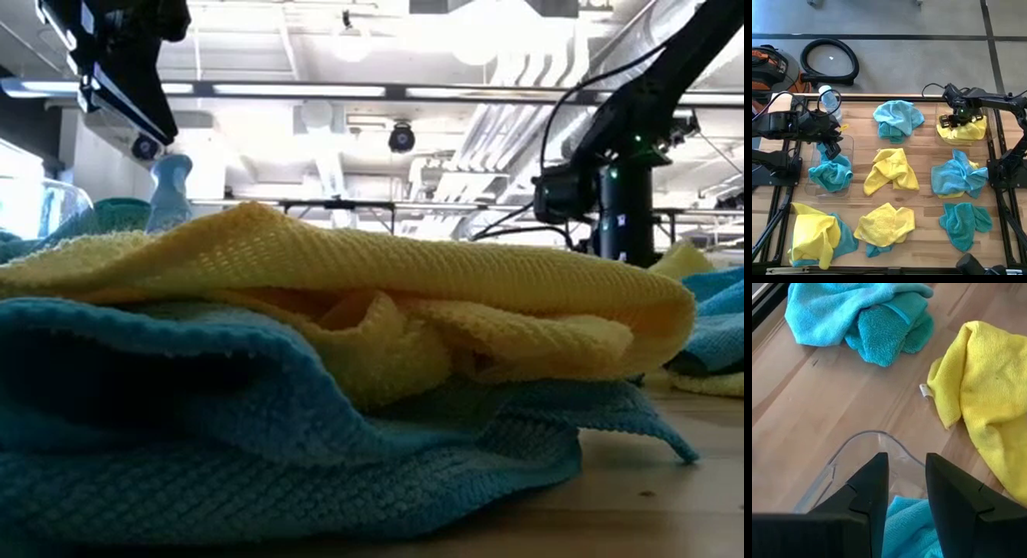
1. The teal towel at [905, 527]: nearer than 9.5 in to the end effector's fingertips?
yes
